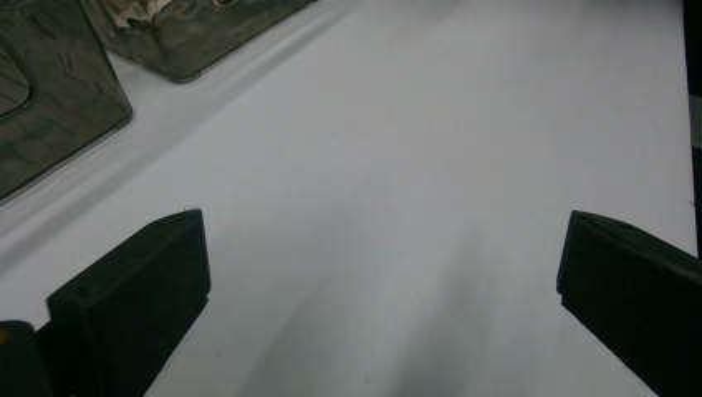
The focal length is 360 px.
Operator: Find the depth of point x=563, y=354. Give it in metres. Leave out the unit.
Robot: 0.13
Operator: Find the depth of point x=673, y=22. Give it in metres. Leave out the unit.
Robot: 0.30
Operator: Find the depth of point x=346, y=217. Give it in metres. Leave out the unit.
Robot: 0.16
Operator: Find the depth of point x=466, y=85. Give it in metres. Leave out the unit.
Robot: 0.23
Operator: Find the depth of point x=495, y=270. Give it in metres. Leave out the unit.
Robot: 0.15
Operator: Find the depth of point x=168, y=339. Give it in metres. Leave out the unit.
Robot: 0.07
